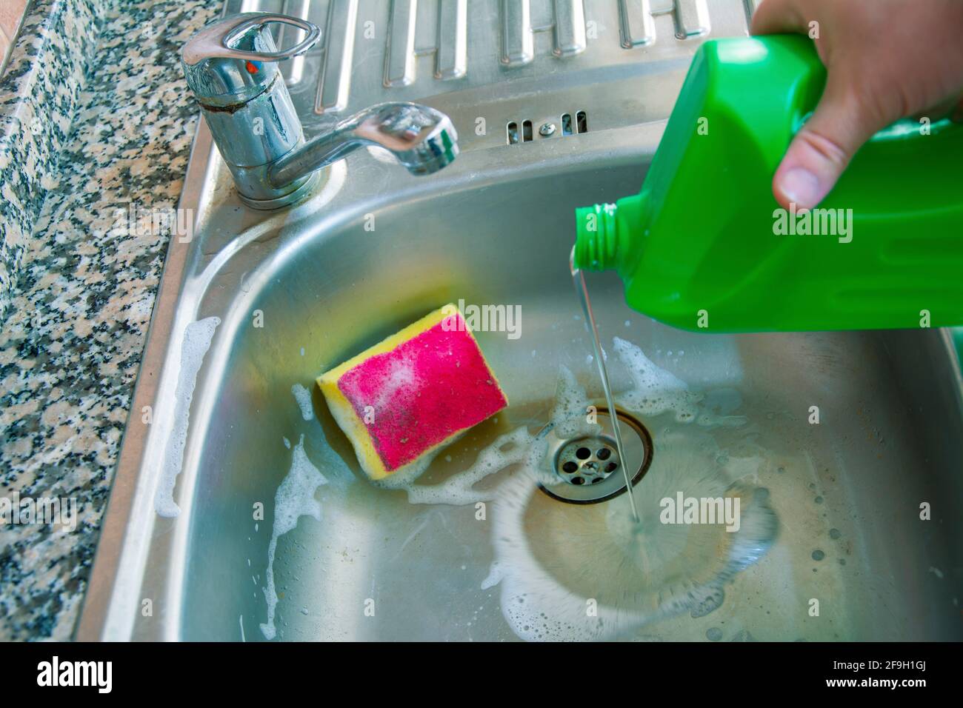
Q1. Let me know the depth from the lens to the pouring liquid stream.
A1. It's about 68 cm away.

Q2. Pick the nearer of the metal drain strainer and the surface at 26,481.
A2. The surface at 26,481, it seems.

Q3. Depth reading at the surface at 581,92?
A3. Depth: 73 cm.

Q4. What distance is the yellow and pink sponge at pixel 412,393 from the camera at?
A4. The camera is 72 cm from the yellow and pink sponge at pixel 412,393.

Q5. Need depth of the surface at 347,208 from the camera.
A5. It's 71 cm away.

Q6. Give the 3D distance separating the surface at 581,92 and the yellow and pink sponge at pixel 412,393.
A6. Approximately 22 cm.

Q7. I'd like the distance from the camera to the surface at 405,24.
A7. 78 cm.

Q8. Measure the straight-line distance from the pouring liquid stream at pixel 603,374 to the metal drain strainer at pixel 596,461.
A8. I get 7 cm.

